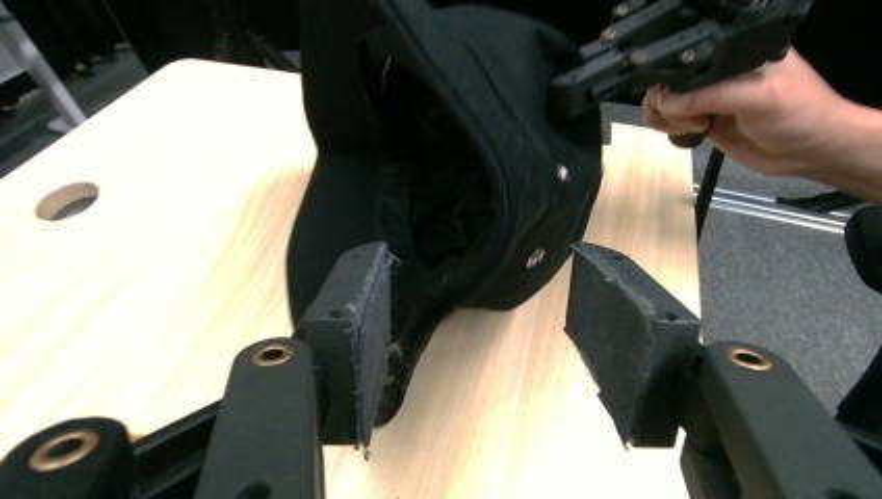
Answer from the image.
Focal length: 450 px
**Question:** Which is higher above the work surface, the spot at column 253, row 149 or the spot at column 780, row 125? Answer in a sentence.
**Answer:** It's the spot at column 780, row 125.

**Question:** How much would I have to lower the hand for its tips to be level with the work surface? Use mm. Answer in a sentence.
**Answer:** The drop is 171 mm.

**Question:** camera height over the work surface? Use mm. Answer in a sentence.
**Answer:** The camera is at 261 mm.

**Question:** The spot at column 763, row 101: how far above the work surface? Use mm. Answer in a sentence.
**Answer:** Its height is 124 mm.

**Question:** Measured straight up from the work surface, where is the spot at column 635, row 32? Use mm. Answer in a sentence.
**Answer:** Its height is 152 mm.

